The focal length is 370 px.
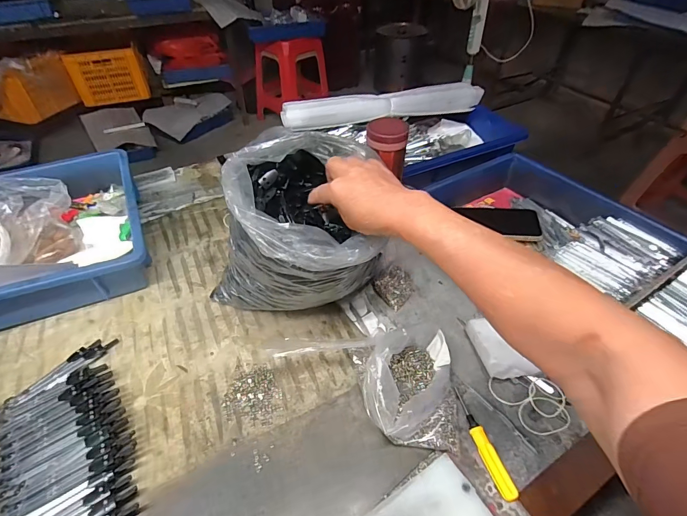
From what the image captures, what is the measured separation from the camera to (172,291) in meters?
0.539

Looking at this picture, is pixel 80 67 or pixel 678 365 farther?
pixel 80 67

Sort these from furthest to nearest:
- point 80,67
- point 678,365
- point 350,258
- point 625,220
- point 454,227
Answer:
1. point 80,67
2. point 625,220
3. point 350,258
4. point 454,227
5. point 678,365

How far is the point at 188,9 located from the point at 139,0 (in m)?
0.205

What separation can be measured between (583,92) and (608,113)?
10.18 inches

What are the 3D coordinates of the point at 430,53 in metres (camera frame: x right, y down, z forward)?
(0.542, -1.275, 2.327)

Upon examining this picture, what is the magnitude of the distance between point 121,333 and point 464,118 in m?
0.771

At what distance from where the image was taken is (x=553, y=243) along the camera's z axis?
60.3cm

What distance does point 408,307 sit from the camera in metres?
0.529

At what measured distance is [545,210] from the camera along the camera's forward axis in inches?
25.92

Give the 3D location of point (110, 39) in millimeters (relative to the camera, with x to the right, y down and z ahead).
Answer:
(-1130, -1054, 1769)

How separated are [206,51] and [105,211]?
1735mm

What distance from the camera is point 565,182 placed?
620 mm

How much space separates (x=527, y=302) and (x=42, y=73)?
214.4cm

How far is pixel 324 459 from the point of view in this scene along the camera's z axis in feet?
1.260

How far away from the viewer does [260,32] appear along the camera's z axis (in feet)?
5.931

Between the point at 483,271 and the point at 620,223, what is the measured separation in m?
0.421

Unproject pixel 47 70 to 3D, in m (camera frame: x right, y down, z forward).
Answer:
(-1.307, -0.822, 1.603)

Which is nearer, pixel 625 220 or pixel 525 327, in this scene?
pixel 525 327

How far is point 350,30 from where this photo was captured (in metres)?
2.193

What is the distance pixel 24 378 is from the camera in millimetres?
434

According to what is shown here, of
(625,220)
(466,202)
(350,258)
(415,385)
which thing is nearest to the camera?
(350,258)

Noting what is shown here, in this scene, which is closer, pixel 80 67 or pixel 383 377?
pixel 383 377
